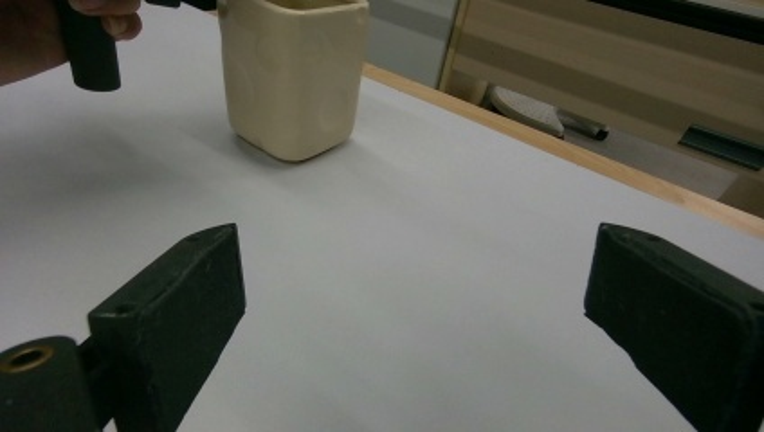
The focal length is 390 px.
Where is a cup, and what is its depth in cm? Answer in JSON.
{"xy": [292, 40], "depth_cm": 22.9}
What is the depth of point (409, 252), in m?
0.240
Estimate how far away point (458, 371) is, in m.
0.183
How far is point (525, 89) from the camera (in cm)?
135.6
